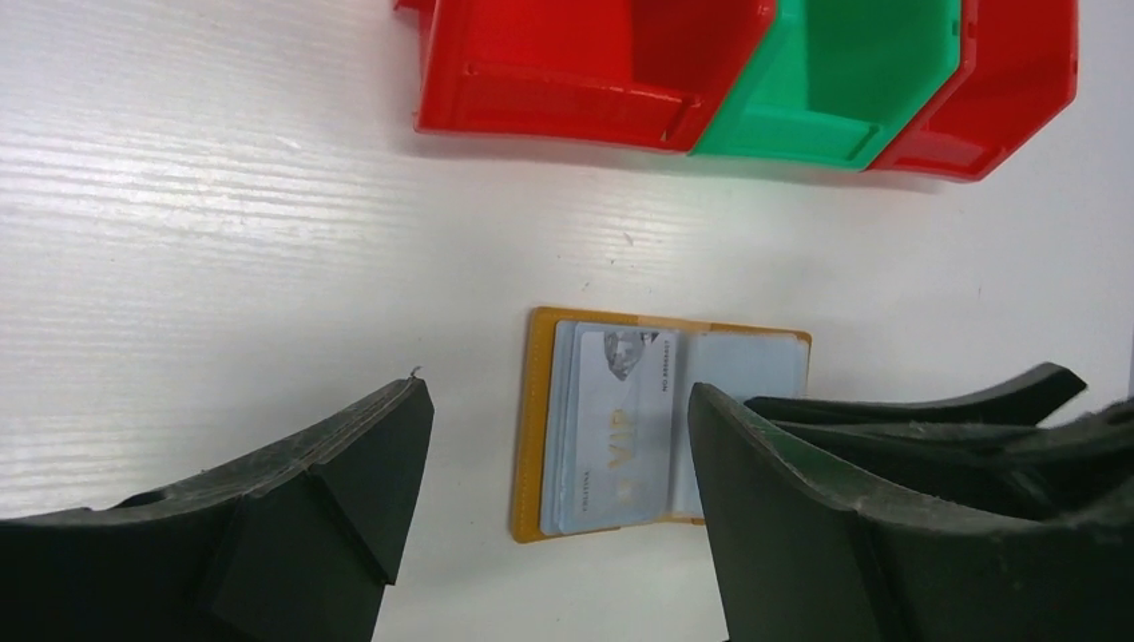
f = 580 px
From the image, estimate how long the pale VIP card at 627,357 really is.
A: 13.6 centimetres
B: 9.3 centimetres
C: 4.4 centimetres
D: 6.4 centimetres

B

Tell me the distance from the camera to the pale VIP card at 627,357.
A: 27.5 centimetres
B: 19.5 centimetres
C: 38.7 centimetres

A

